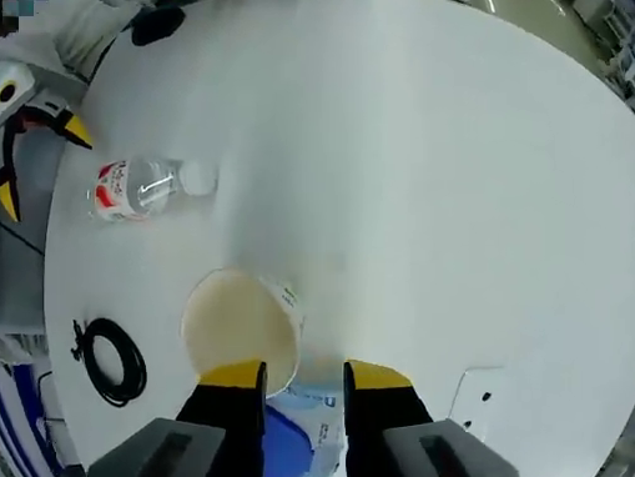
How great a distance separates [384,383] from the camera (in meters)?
0.084

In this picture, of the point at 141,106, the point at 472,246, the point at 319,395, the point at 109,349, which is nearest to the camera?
the point at 319,395

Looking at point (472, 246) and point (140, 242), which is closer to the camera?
point (472, 246)

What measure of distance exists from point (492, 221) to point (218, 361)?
232 millimetres

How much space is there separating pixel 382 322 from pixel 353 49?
262 millimetres

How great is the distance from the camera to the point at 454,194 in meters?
0.198

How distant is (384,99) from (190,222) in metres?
0.210

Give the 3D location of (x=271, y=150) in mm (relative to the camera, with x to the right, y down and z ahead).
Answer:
(-39, -76, 216)

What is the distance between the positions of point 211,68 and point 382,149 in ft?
0.687

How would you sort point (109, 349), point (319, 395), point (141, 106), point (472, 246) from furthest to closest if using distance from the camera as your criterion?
1. point (141, 106)
2. point (109, 349)
3. point (472, 246)
4. point (319, 395)

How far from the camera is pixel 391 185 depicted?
0.670 feet

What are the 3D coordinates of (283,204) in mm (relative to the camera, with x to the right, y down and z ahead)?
(-27, -28, 211)

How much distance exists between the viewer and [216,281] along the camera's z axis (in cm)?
12.8

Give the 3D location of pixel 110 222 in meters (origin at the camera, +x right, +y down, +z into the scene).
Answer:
(-0.232, -0.019, 0.229)

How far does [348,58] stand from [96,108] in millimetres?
364

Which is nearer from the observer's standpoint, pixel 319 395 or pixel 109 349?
pixel 319 395

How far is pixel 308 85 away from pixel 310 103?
0.071ft

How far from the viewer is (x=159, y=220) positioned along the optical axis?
222 millimetres

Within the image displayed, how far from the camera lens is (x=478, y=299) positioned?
0.619 ft

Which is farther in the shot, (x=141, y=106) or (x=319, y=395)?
(x=141, y=106)

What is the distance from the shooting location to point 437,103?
20.6 centimetres

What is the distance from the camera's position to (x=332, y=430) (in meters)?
0.175

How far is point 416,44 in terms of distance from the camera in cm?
21.4
